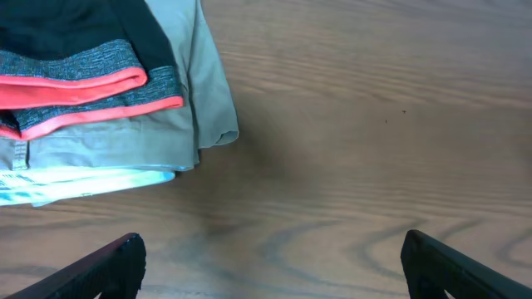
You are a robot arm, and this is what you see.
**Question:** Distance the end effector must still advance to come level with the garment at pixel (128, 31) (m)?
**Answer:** 0.247 m

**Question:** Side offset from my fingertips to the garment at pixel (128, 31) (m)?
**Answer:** 0.152 m left

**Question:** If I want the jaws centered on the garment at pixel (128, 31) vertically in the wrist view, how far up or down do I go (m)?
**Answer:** 0.059 m up

